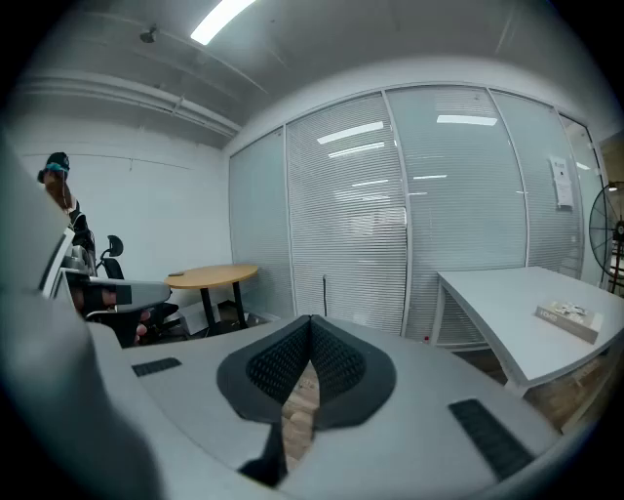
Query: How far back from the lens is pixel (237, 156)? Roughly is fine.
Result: 67 in.
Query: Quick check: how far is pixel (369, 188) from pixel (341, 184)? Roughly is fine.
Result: 9 in.
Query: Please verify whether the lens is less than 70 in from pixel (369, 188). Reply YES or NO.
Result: YES.
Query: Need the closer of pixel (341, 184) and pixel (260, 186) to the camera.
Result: Pixel (341, 184).
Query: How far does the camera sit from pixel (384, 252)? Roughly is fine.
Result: 40 in.
